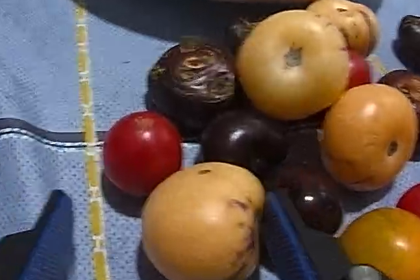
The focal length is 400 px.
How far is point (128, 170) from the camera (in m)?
0.133
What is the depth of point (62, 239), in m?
0.102
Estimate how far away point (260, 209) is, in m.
0.113
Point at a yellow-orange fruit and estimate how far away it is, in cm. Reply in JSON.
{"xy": [203, 226], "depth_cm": 10.5}
